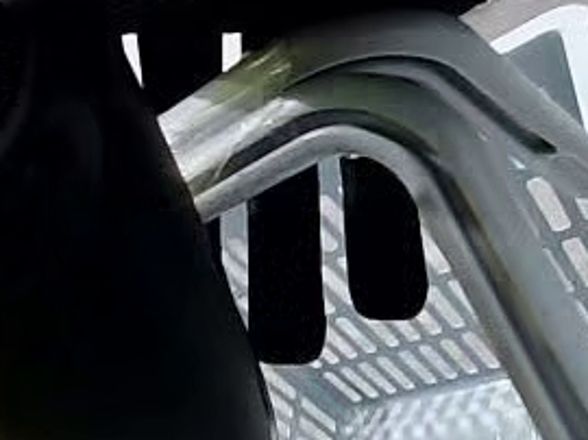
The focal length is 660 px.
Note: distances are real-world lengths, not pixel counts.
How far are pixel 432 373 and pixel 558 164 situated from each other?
1.028ft

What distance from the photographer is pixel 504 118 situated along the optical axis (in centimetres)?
8.4

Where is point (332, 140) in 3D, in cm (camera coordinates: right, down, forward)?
(0.4, -0.9, 7.6)

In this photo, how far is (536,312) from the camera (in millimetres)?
78

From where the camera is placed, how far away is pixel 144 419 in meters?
0.07

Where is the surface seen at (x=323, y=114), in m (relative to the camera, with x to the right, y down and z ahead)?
(0.003, -0.012, 0.075)

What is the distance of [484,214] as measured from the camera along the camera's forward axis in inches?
2.98

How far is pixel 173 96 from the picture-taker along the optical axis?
9.8cm

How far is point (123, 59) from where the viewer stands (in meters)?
0.06

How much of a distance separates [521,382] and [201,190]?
45 millimetres

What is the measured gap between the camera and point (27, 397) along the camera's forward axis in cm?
6.4

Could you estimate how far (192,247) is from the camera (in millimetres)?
66

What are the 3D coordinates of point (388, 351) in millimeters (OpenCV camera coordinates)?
(55, 78, 396)

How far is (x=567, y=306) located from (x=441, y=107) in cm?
2.8

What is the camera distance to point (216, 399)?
0.242 feet
